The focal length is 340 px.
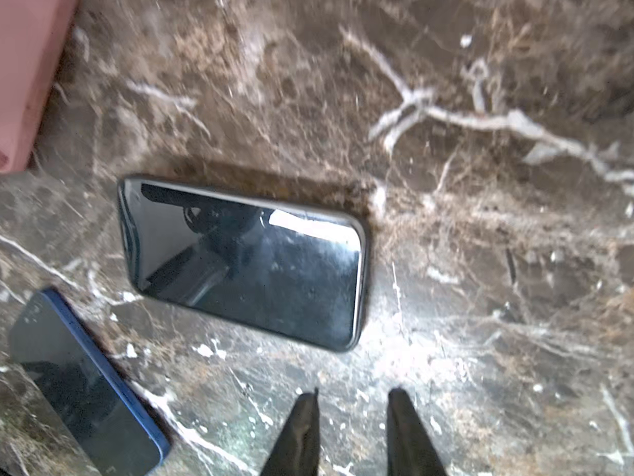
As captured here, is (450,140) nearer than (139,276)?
Yes

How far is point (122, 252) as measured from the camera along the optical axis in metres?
0.24

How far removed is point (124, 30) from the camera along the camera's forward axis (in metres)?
0.20

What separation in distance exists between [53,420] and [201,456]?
146 millimetres

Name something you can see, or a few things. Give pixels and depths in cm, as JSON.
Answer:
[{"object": "dark case", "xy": [126, 228], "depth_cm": 21.9}, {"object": "black glossy phone", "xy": [244, 265], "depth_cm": 19.4}]

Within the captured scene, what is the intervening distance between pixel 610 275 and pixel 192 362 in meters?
0.24

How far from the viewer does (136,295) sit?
247 millimetres

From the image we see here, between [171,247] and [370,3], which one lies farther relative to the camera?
[171,247]

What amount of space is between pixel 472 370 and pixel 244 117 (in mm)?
171

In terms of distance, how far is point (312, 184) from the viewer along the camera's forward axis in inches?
7.08

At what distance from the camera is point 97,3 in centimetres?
20.0

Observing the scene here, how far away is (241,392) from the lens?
9.17 inches

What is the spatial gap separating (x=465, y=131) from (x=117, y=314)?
0.25 meters

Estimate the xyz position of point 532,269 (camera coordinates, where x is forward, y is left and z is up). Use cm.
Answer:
(14.8, -9.9, -1.3)

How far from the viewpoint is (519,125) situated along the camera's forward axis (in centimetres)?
13.6

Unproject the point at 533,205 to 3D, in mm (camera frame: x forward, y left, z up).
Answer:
(142, -96, 14)

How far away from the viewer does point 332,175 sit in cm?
17.4

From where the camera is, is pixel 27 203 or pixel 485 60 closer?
pixel 485 60
